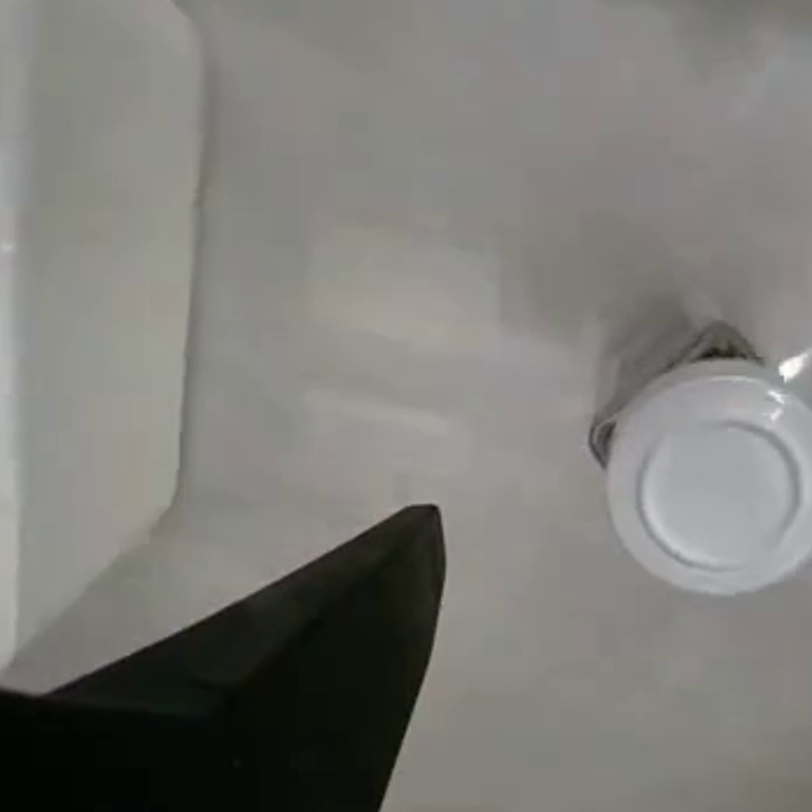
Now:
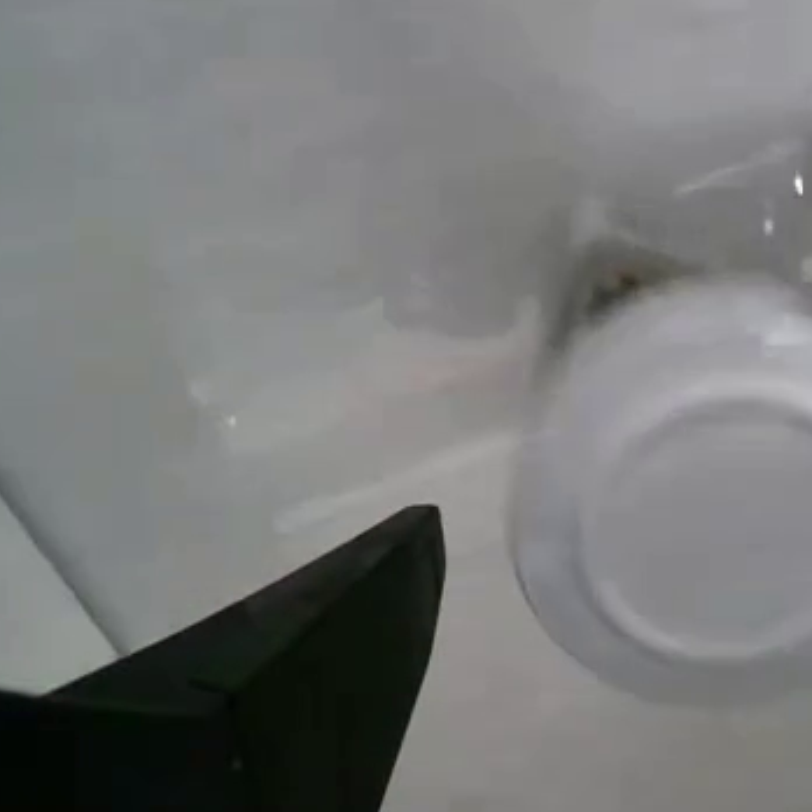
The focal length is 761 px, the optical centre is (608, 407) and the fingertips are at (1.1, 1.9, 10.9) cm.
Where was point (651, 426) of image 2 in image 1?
[716, 420]
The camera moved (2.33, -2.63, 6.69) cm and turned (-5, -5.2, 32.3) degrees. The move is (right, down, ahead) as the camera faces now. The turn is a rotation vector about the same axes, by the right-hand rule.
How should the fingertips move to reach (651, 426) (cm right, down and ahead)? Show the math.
Same point in image 1: (716, 420)
Lens distortion: small
Without the rotation = (716, 420) rotated by (5, 5.2, -32.3) degrees = (756, 276)
Disparity in y = 276 − 426 = -150 px
Pixels from centre = 276 − 407 = -131 px
Depth = (focal length × move down − pixels from centre × move ahead) ÷ disparity = (761 × (-2.63) − (-131) × 6.69) ÷ (-150) = (-2001.43 − (-876.39)) ÷ (-150) = -1125.04 ÷ (-150) = 7.5 cm
Right of the camera = (x − centre x) × depth ÷ focal length = (651 − 608) × 7.5 ÷ 761 = 0.4 cm
Down from the camera = (y − centre y) × depth ÷ focal length = (426 − 407) × 7.5 ÷ 761 = 0.2 cm
Offset = (right, down, depth) − fingertips = (0.4, 0.2, 7.5) − (1.1, 1.9, 10.9) = (-0.7, -1.7, -3.4) cm
Between the fingers? no
